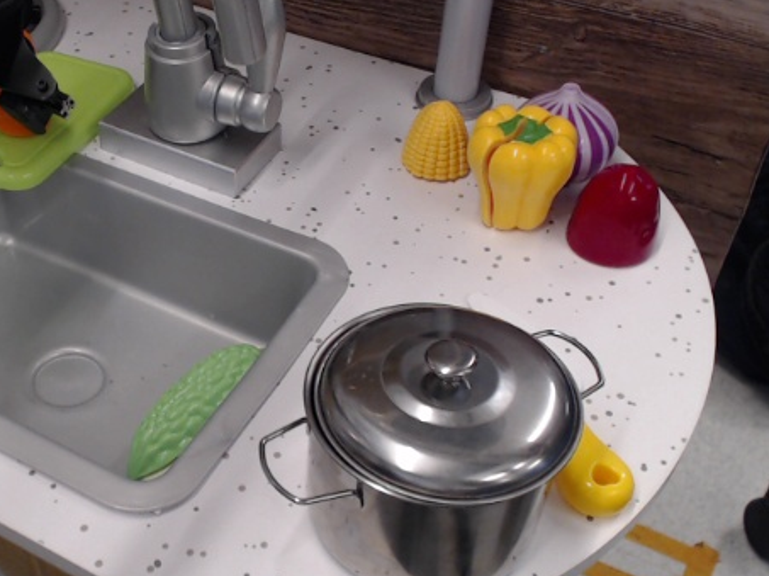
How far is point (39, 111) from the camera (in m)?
0.535
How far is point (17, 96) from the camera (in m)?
0.520
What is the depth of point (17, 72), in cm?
50.7
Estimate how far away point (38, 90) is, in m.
0.503
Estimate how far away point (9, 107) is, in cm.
52.2
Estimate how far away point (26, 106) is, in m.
0.521
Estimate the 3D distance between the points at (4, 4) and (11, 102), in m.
0.049
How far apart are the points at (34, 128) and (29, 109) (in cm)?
1.8
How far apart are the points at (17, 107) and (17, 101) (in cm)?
0.3
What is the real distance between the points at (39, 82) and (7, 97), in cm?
3.1
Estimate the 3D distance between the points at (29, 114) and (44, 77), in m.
0.031
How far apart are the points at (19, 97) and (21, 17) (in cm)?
3.9
